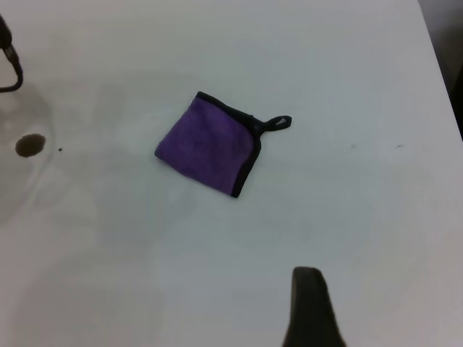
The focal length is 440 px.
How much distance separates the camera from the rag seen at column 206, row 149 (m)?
0.548m.
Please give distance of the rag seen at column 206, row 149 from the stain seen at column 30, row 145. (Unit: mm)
220mm.
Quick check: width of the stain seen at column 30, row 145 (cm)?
3.5cm.
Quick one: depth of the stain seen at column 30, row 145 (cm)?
55.5cm.
